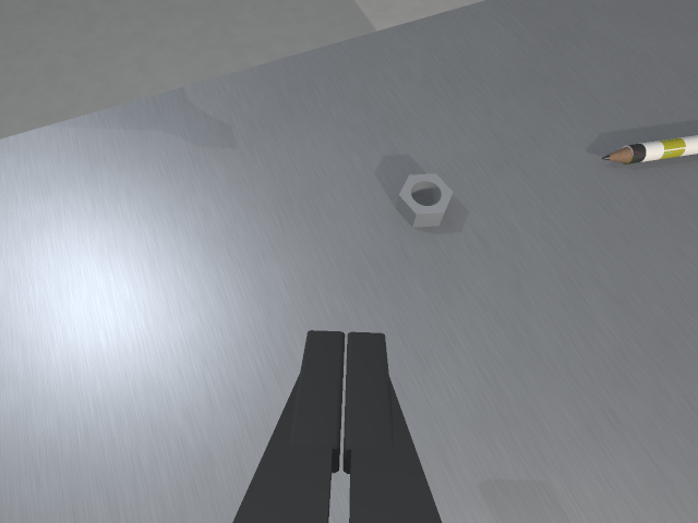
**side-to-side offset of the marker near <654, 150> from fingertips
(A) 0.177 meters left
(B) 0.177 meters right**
(B)

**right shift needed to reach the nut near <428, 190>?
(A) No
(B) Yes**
(B)

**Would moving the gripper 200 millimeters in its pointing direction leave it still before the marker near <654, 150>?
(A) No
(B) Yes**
(A)

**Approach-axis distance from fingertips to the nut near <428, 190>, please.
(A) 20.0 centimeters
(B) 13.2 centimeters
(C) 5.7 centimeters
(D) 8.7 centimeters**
(B)

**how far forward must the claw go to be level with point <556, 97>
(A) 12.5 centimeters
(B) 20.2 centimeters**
(B)

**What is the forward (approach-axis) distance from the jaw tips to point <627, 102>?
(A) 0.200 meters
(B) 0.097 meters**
(A)

